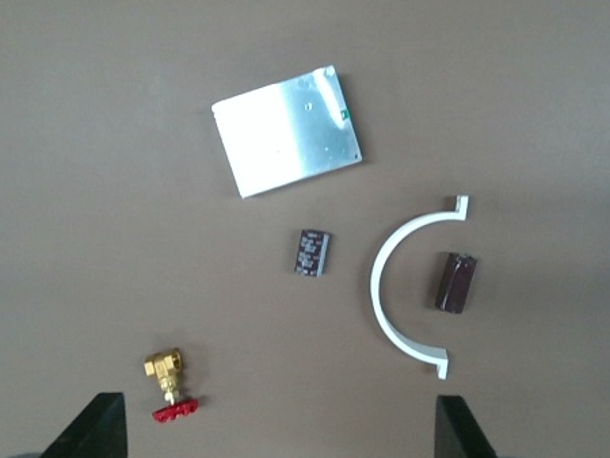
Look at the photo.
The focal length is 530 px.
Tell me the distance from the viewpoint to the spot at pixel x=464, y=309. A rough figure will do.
It's roughly 58 centimetres from the lens.
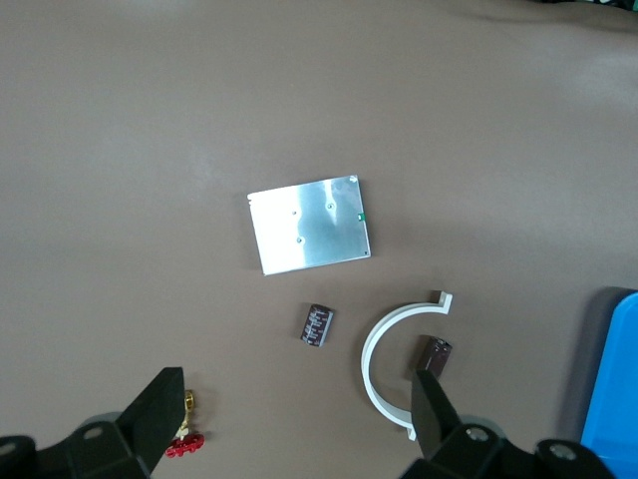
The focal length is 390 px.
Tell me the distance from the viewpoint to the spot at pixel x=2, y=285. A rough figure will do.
It's roughly 50 centimetres from the lens.
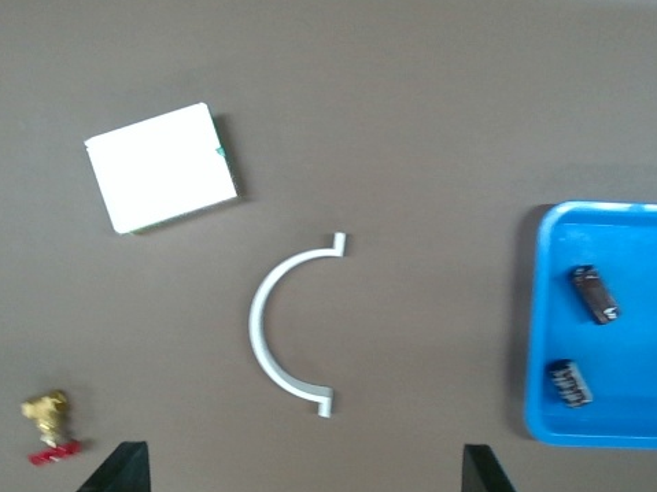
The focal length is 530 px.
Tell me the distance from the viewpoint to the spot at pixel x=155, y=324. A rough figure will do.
It's roughly 59 centimetres from the lens.
